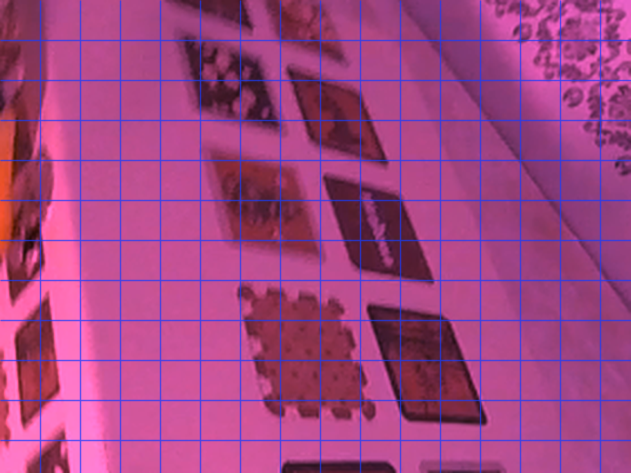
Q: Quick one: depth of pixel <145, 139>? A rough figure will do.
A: About 258 mm.
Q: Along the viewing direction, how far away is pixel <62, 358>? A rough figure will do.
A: About 219 mm.
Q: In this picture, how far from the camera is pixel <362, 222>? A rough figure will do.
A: About 299 mm.
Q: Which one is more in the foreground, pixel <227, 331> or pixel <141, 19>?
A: Pixel <227, 331>.
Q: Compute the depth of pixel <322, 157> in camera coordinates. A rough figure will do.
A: About 307 mm.
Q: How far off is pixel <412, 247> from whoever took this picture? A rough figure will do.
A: About 309 mm.
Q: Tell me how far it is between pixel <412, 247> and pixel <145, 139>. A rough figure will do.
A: About 102 mm.
